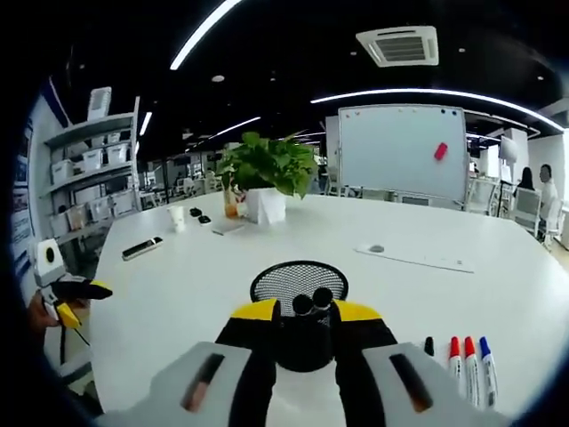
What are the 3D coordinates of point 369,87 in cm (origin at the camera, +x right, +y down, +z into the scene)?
(144.8, -261.2, 289.1)

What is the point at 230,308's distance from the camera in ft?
0.846

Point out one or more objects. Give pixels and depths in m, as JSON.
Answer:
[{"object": "table", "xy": [427, 294], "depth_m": 0.240}, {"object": "pen holder", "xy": [299, 283], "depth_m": 0.194}, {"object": "whiteboard", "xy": [402, 150], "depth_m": 0.999}]

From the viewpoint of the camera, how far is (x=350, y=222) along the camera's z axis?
0.624 m

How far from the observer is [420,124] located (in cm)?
87.1

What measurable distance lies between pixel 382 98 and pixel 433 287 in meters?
4.595

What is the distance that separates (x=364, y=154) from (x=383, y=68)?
2.455m

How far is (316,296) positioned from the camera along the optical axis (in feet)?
0.395

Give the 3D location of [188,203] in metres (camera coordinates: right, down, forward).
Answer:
(-0.855, -0.114, 1.300)

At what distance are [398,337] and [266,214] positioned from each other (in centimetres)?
55.5

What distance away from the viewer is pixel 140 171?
3.697 m

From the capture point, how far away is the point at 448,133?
765mm

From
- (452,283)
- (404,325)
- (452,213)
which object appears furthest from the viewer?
(452,213)

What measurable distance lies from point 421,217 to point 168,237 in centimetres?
97.2

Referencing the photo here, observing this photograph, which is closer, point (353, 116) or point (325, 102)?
point (353, 116)

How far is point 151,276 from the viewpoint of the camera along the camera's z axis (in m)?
0.327

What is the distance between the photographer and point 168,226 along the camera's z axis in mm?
714
